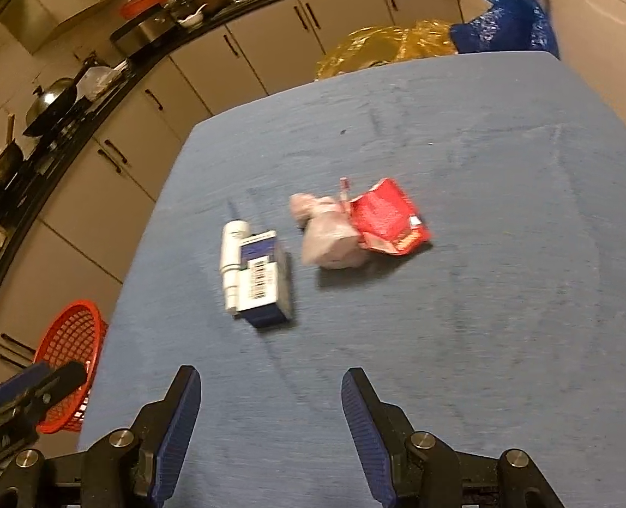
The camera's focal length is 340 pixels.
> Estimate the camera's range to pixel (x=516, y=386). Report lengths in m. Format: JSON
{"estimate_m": 0.19}
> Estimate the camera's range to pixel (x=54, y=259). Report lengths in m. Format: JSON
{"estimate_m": 0.79}
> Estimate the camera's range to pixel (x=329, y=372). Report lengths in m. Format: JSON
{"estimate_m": 0.25}
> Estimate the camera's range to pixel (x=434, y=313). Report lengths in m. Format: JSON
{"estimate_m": 0.25}
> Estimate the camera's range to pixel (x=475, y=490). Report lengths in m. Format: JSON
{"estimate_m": 0.06}
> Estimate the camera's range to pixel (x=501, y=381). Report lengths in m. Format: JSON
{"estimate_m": 0.20}
